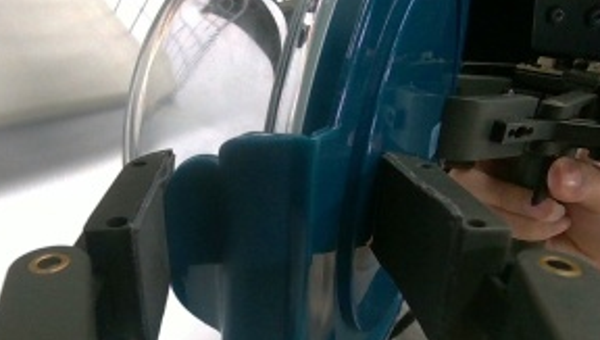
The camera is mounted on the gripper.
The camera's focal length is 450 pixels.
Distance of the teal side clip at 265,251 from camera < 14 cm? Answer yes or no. Yes.
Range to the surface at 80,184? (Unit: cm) The surface at 80,184 sits about 29.4 cm away.
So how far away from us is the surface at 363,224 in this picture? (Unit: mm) The surface at 363,224 sits about 116 mm away.
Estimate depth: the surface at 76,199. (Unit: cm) Close to 28.5 cm.
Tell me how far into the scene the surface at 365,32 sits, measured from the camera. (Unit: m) It's roughly 0.100 m from the lens.
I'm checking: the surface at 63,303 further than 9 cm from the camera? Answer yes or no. No.
